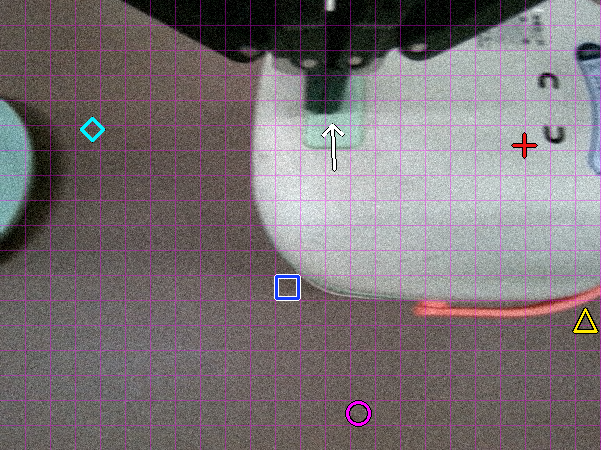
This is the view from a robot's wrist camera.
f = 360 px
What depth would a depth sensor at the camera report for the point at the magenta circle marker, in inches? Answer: About 11.8 inches
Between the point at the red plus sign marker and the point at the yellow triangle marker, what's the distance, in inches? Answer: About 9.7 inches
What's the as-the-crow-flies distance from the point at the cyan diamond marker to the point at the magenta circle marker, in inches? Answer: About 14.8 inches
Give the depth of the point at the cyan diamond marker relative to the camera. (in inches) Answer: About 14.6 inches
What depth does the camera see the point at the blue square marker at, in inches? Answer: About 12.8 inches
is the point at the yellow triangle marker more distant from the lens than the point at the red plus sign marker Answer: Yes
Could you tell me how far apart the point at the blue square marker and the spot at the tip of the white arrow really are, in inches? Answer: About 7.8 inches
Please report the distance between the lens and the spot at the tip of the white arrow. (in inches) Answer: About 6.2 inches
